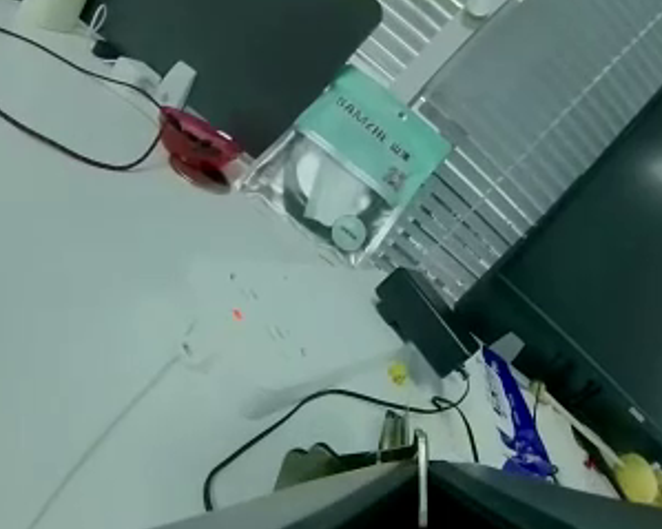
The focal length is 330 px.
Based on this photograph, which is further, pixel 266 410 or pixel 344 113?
pixel 344 113

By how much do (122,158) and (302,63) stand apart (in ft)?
0.734

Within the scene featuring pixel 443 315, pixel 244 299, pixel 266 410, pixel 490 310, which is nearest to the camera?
pixel 266 410

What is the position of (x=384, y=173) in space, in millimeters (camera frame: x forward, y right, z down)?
(382, 58, -106)

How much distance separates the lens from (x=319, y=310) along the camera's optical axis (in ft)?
0.794

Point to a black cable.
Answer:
(255,441)

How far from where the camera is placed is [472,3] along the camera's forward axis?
33.4 centimetres

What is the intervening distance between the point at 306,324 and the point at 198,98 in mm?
345

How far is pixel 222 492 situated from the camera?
118 millimetres

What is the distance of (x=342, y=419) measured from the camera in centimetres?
18.6

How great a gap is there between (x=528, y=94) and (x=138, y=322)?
468 mm

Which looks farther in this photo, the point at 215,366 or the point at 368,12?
the point at 368,12

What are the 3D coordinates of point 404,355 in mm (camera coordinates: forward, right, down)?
(251, 55, 71)

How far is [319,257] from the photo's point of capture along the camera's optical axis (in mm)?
341

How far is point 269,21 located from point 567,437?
2.110 feet

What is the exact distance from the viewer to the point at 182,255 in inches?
8.84

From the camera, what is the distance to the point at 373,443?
0.181 metres

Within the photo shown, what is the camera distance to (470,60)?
0.368 meters
